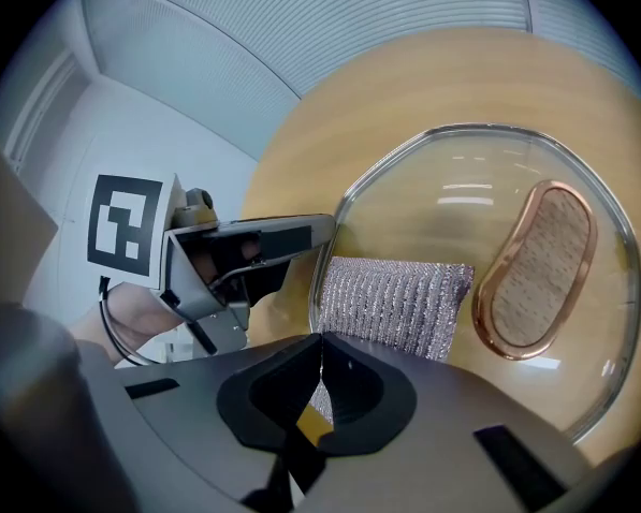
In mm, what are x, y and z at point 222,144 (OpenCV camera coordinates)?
(-950, -1091, 1244)

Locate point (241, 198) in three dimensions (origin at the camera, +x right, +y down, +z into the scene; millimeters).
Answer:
(-869, -640, 1609)

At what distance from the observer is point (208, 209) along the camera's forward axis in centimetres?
11.5

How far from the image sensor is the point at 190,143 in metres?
1.054

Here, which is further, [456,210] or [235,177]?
[235,177]

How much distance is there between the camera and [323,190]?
0.213m

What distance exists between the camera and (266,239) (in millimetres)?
111

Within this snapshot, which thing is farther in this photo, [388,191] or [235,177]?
[235,177]

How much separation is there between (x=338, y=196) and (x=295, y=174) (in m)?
0.125

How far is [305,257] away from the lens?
0.200 m

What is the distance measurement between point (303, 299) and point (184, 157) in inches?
70.57

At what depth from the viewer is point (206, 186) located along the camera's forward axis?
1.327 metres

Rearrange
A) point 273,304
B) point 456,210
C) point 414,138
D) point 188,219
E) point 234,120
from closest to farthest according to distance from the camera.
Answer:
point 188,219 → point 456,210 → point 414,138 → point 273,304 → point 234,120

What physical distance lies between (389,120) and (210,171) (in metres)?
1.738

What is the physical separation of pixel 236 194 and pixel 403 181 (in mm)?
1819

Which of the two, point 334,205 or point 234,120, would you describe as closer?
point 334,205

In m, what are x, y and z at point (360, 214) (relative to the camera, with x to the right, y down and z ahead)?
(0.042, -0.045, 0.166)

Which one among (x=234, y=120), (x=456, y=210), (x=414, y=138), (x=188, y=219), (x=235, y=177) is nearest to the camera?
(x=188, y=219)

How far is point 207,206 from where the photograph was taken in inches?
4.58

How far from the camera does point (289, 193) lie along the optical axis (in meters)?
0.264

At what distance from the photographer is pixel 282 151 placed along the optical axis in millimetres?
335

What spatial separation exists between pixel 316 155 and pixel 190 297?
27.0 cm

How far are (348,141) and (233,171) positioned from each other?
5.551 feet
